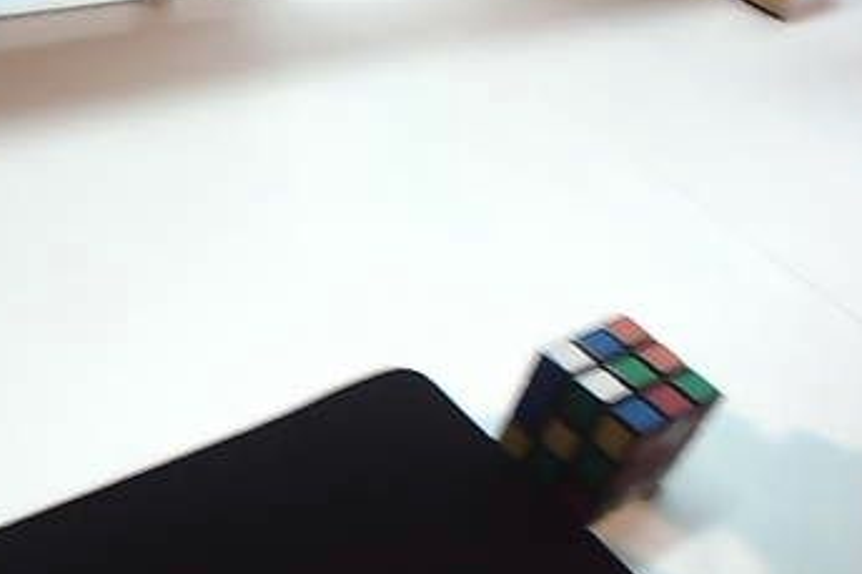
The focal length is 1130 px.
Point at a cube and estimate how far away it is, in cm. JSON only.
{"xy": [612, 404], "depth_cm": 45.6}
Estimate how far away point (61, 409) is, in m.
0.473
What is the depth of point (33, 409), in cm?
47.0
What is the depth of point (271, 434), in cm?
48.4
